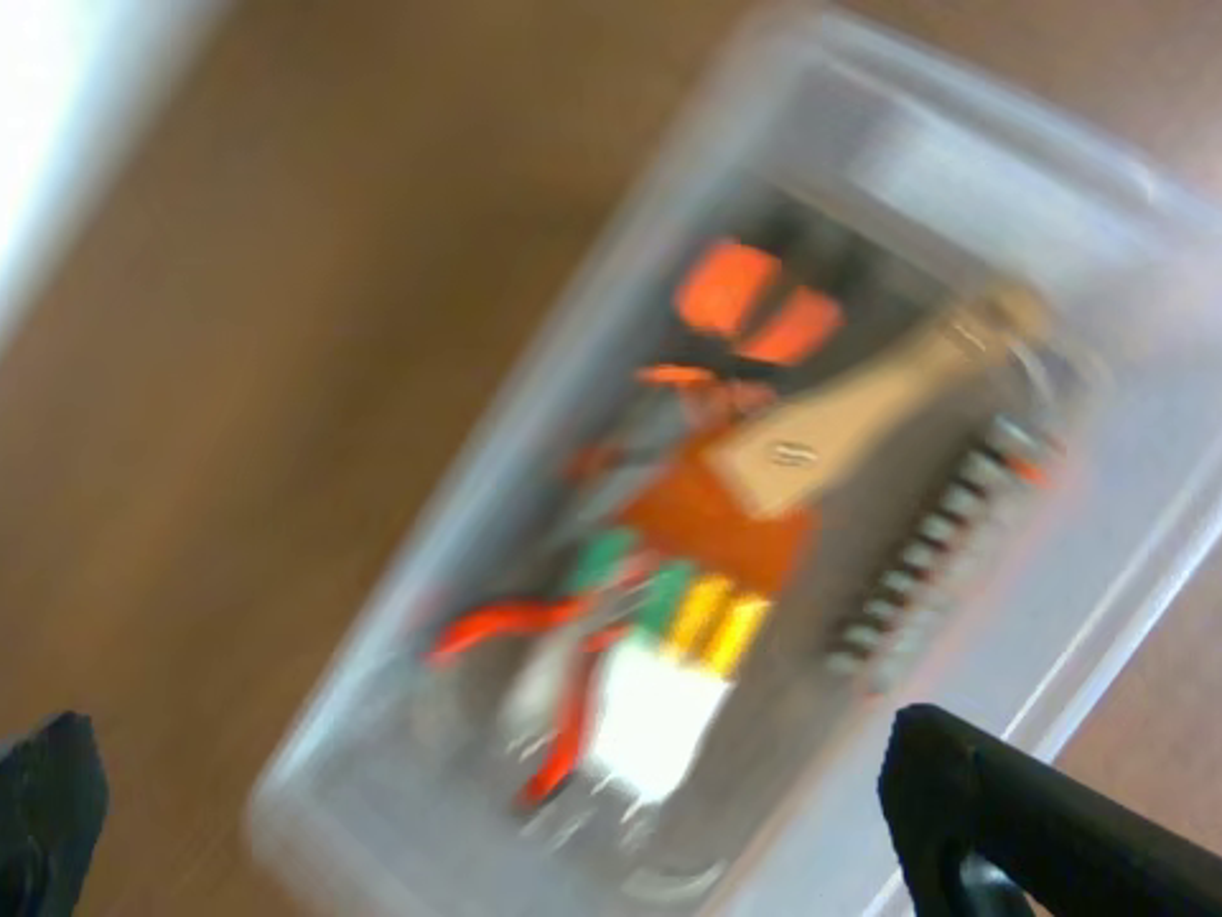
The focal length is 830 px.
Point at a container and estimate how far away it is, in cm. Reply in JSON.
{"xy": [849, 131], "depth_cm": 29.4}
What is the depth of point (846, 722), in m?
0.35
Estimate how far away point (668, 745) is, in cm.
33.3
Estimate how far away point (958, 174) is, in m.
0.29
